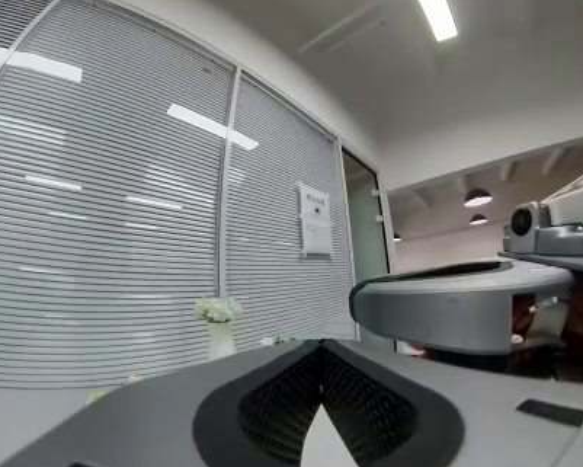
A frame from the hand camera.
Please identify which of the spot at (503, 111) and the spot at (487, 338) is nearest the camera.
spot at (487, 338)

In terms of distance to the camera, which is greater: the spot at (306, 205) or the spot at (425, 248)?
spot at (425, 248)

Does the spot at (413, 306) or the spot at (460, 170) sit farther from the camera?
spot at (460, 170)

